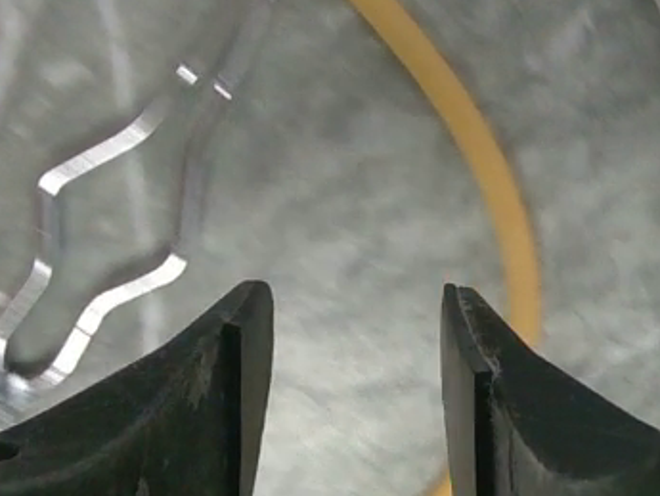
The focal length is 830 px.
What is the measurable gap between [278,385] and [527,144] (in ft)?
0.262

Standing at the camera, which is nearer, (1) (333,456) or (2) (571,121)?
(2) (571,121)

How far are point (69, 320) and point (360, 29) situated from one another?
0.093m

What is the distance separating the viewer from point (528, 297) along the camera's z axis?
0.609 ft

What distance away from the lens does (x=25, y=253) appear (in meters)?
0.189

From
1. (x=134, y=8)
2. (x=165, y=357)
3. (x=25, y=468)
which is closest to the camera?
(x=25, y=468)

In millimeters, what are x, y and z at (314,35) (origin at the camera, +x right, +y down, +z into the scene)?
(-3, -44, 171)

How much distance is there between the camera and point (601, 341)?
0.626ft

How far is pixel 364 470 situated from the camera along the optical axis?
0.204m

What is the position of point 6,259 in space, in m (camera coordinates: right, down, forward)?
(-0.071, 0.002, 0.190)

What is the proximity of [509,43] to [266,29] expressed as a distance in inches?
1.99

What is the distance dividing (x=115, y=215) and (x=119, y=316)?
2.4cm

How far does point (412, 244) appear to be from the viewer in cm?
18.5

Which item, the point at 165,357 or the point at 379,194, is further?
the point at 379,194

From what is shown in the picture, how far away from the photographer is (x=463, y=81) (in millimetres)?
172

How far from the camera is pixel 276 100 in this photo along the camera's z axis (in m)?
0.176

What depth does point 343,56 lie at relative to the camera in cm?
17.2

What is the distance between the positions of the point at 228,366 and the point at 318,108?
7.5 cm

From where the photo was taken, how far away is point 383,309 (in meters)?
0.190

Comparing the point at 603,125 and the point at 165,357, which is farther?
the point at 603,125

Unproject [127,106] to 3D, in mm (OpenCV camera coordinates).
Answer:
(-43, -30, 177)

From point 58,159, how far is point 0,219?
0.063 ft

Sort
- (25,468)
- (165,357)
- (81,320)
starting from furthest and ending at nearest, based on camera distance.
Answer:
(81,320)
(165,357)
(25,468)
